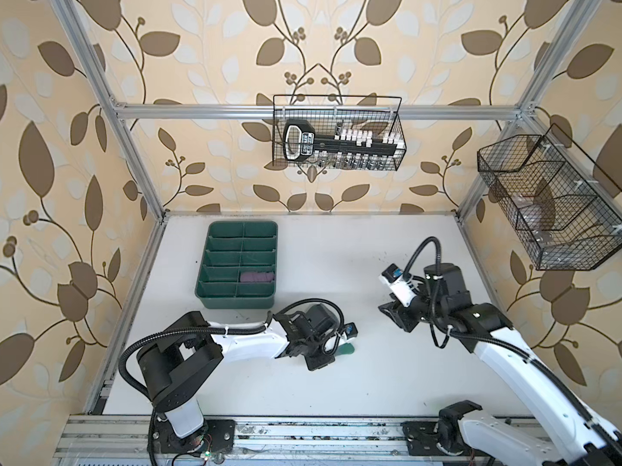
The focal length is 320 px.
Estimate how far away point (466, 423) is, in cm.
63.8
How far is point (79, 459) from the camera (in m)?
0.72
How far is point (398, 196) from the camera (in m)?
1.20
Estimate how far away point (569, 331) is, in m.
0.79
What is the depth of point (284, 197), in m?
1.21
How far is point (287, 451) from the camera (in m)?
0.74
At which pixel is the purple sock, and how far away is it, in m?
(247, 276), 0.982 m
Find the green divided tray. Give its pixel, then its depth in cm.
(237, 271), 98.2 cm
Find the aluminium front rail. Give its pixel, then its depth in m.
(82, 437), 0.766 m
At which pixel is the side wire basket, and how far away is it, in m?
(565, 214), 0.747 m
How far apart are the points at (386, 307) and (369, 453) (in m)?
0.35
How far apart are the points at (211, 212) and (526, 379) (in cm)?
108.3
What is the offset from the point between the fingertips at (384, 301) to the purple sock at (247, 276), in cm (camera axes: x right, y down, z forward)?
-37.1, -4.5, 18.1
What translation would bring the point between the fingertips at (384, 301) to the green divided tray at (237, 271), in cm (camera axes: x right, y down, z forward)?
-40.2, -6.1, 18.1
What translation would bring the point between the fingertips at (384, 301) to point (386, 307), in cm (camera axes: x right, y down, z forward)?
-2.0, 0.0, -8.0
